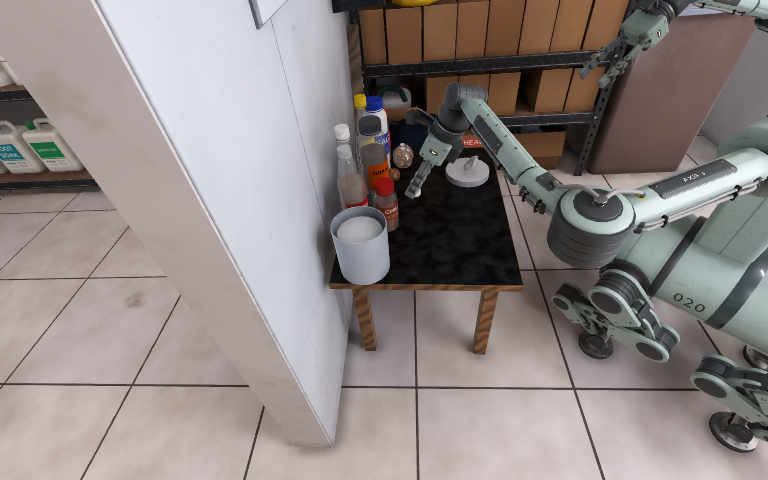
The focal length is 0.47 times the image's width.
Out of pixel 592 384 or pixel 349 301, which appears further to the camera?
pixel 349 301

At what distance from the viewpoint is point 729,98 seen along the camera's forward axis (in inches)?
68.03

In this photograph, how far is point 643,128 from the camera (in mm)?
1555

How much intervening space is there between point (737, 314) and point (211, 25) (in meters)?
1.09

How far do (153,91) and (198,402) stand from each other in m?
1.04

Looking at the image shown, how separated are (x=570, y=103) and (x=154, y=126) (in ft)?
5.23

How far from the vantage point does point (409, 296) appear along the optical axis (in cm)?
131.2

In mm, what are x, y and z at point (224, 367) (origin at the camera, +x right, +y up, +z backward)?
(-503, -402, -1171)

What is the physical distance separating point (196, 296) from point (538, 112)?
1509mm

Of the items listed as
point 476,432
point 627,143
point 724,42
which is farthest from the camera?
point 627,143

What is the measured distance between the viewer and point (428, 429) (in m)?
0.99

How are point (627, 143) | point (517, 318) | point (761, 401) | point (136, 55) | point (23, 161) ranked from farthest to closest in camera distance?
point (23, 161)
point (627, 143)
point (517, 318)
point (761, 401)
point (136, 55)

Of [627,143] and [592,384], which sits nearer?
[592,384]

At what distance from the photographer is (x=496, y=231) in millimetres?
963

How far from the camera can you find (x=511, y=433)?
970 millimetres

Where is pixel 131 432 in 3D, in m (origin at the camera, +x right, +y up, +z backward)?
(-0.714, -0.544, -1.049)

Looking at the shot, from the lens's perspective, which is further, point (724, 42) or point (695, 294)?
point (724, 42)

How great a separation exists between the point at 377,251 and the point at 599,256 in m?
0.45

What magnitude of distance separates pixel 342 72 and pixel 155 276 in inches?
42.33

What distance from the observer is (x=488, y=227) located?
3.202ft

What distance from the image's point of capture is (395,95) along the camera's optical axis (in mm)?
1581

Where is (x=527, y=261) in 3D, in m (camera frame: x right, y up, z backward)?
(0.535, -0.080, -1.384)

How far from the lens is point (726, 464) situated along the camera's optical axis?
88.4cm
